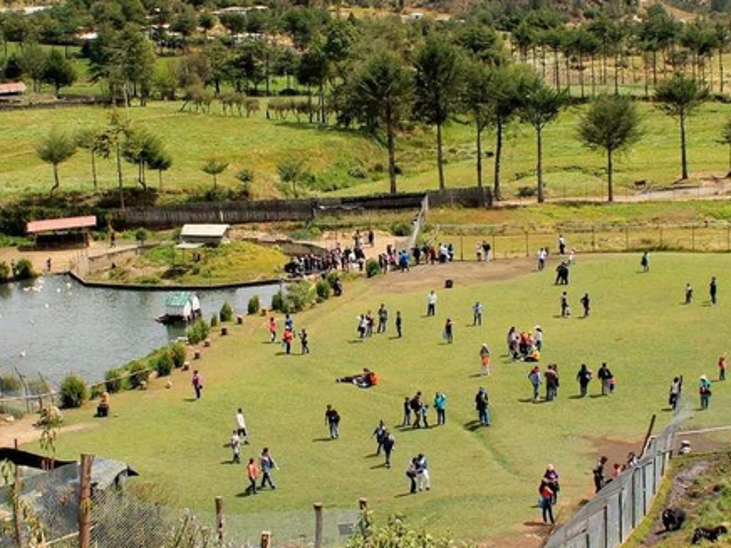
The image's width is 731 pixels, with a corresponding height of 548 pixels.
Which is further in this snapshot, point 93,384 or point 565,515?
point 93,384

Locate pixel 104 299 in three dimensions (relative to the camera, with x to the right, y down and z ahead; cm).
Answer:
(-1245, 119, 5876)

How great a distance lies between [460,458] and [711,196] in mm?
47694

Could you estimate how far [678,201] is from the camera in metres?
73.0

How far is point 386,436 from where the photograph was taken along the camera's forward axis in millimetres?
32119

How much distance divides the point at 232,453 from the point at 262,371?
8466 millimetres

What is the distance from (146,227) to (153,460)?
4081 cm

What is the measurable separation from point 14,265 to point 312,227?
651 inches

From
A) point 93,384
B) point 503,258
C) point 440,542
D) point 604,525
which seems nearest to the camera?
point 440,542

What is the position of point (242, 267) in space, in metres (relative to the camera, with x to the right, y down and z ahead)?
(-6.16, -0.35, 61.10)

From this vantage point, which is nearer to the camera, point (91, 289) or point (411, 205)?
point (91, 289)

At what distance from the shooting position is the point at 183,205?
7299cm

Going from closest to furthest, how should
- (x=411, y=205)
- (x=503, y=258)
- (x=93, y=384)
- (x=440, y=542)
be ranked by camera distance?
(x=440, y=542) < (x=93, y=384) < (x=503, y=258) < (x=411, y=205)

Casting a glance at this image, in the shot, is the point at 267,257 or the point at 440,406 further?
the point at 267,257

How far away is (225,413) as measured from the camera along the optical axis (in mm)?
37695

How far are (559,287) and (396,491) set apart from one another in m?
23.0

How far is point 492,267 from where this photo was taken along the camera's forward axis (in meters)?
56.7

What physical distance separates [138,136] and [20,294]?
22.3m

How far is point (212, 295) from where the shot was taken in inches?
2268

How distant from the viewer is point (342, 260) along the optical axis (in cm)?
5907

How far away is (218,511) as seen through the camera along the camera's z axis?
716 inches

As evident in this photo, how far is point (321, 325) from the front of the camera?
1896 inches

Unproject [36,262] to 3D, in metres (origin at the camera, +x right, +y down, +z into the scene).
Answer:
(-17.76, -0.65, 66.47)
